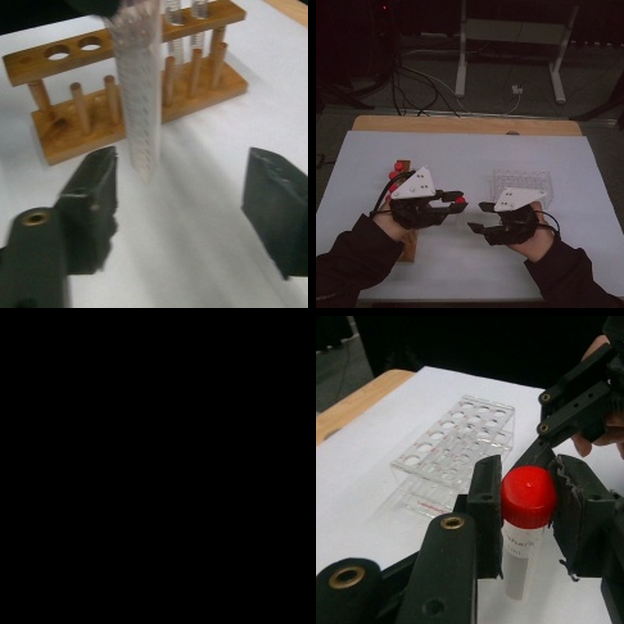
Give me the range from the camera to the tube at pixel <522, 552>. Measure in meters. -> 0.101 metres
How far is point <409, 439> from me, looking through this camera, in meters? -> 0.449 metres
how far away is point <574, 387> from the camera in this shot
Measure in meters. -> 0.180 metres
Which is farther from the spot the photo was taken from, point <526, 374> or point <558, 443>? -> point <526, 374>
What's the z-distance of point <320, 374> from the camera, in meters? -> 2.041 metres
